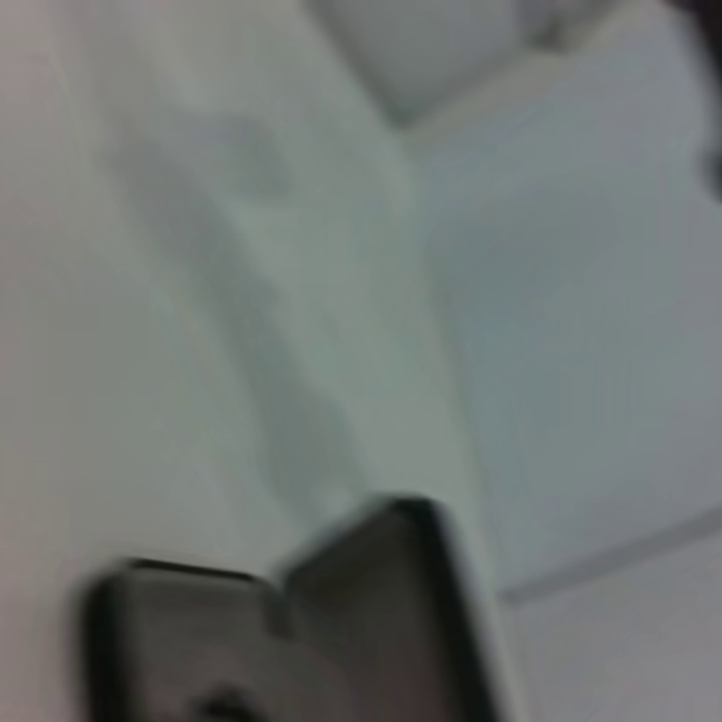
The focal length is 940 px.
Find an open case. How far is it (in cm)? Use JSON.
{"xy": [315, 652], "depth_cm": 24.8}
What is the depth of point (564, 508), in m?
0.476
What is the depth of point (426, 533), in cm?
21.8
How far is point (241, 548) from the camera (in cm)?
26.9
